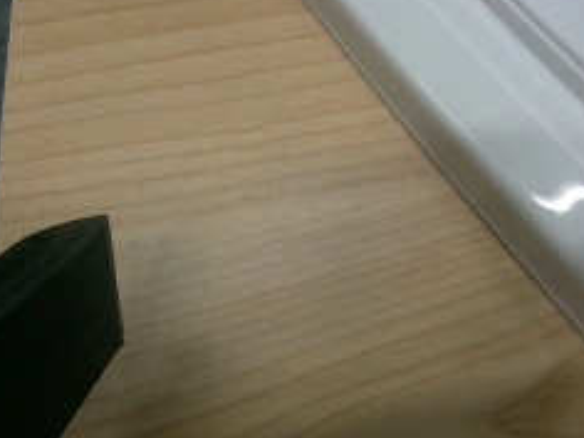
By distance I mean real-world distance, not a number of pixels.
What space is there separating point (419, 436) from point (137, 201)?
0.080 meters

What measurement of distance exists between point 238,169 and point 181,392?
0.169 feet

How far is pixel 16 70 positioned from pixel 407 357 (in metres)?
0.124

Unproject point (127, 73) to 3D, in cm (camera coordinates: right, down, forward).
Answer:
(-4.3, -3.8, 14.4)

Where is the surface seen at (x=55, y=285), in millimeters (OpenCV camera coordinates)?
(-31, 9, 73)

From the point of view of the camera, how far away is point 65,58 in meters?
0.147

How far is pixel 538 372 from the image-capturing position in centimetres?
10.4

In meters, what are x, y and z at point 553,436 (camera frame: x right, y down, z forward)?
(0.050, 0.042, 0.099)

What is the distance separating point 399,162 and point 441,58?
0.031 meters

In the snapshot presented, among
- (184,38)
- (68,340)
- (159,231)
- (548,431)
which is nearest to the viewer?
(68,340)

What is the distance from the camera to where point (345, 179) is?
12.5cm

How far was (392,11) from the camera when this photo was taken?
0.141 meters

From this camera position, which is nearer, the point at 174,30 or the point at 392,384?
the point at 392,384

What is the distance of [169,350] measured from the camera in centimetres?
11.3

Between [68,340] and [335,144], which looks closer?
[68,340]

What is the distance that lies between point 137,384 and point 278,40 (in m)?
0.092

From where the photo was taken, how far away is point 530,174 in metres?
0.115

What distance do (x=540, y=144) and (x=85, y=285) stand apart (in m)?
0.099

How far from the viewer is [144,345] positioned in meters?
0.114

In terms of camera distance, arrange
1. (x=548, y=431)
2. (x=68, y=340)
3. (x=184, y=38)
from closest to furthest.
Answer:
(x=68, y=340) < (x=548, y=431) < (x=184, y=38)

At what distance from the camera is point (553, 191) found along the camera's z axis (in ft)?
0.371

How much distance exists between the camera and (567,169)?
0.379ft
